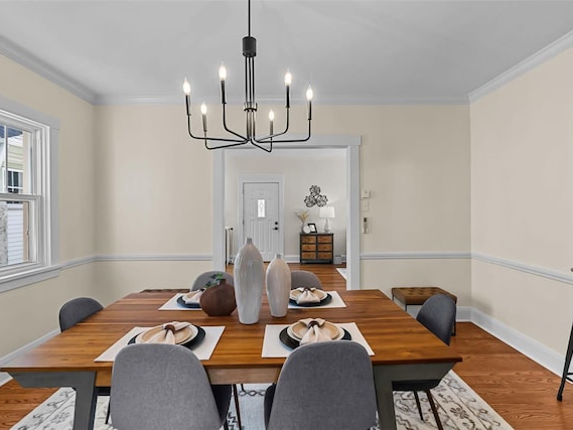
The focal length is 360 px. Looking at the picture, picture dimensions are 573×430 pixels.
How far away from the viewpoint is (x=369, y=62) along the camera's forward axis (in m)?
3.02

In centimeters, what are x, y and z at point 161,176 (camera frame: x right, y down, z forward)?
(-136, -42, 390)

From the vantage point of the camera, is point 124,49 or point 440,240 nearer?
point 124,49

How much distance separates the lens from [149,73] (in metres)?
3.18

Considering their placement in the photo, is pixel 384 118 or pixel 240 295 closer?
pixel 240 295

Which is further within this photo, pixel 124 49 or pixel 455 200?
pixel 455 200

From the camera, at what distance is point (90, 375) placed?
51.8 inches

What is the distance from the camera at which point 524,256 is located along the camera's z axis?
10.2ft

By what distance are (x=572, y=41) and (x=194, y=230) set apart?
3.61 meters

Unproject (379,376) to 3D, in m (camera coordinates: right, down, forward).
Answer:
(0.35, 0.61, 1.37)

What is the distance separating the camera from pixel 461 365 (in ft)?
9.43

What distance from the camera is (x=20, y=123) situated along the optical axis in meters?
2.88

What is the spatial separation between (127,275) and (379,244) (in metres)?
2.78

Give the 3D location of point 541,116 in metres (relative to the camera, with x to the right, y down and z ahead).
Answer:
(2.05, -0.79, 2.90)

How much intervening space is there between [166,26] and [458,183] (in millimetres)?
3260

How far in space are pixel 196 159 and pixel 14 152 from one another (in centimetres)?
160

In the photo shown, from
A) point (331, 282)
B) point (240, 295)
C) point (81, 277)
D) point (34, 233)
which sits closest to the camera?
point (240, 295)

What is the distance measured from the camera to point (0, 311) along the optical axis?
8.49 feet

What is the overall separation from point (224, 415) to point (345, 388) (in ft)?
2.02

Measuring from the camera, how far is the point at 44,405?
2.29m

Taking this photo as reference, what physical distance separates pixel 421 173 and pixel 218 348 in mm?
3238

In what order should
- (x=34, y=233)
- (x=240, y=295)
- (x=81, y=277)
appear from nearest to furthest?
1. (x=240, y=295)
2. (x=34, y=233)
3. (x=81, y=277)

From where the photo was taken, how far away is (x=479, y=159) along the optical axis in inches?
150
